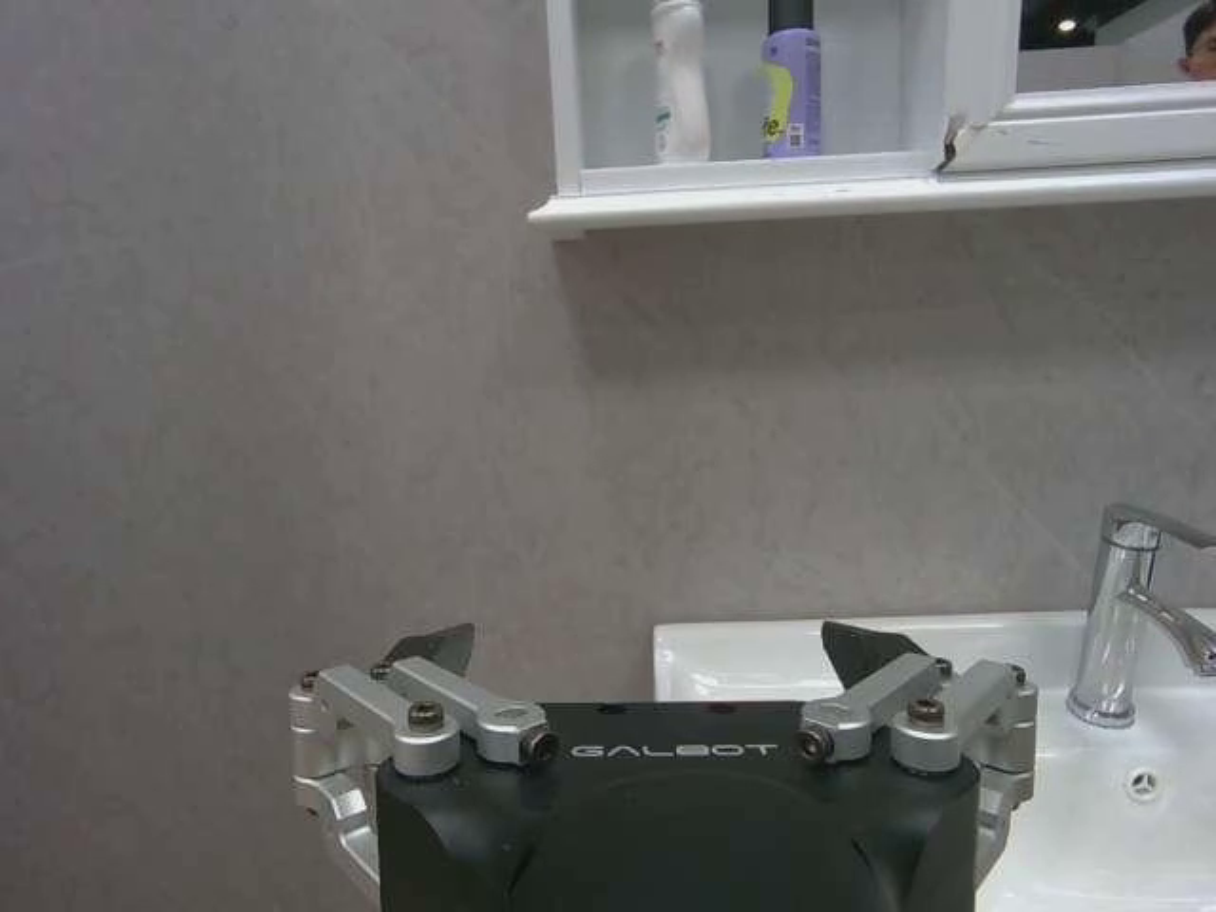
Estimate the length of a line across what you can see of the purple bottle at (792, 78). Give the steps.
Physical span ≈ 3.7 cm
Edges: (770, 78), (819, 78)
Apparent span = 819 - 770 = 49 px
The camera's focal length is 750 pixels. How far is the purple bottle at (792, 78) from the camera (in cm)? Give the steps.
Distance from the camera = focal length * physical span / apparent span = 750 * 3.7 / 49 = 56.6 cm
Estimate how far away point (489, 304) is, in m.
0.677
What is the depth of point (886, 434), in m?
0.683
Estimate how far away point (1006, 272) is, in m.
0.647
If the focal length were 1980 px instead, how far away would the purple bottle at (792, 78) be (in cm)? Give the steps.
Distance from the camera = focal length * physical span / apparent span = 1980 * 3.7 / 49 = 149.5 cm
